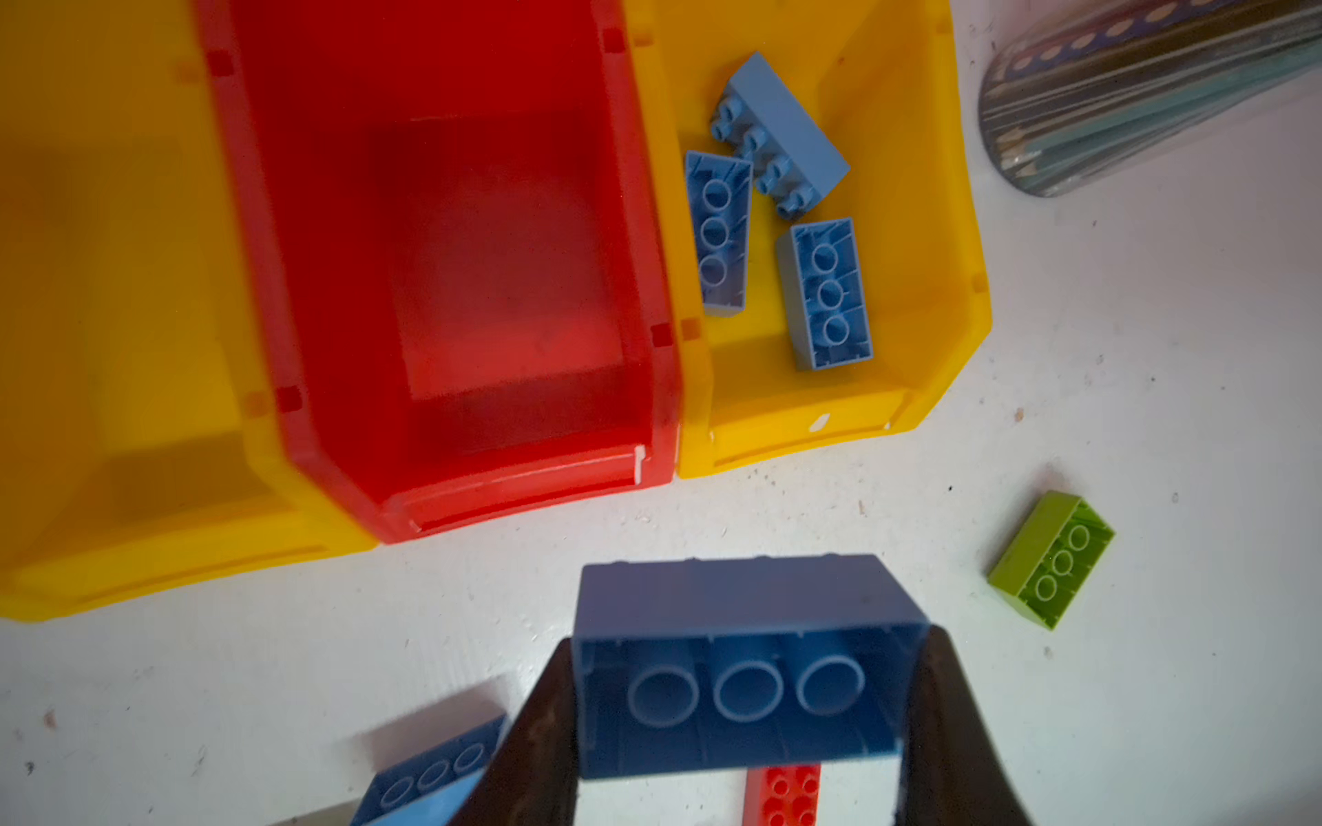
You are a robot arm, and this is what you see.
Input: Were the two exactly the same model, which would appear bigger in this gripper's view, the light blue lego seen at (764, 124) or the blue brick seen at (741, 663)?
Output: the blue brick
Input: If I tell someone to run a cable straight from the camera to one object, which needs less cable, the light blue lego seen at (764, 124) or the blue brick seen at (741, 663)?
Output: the blue brick
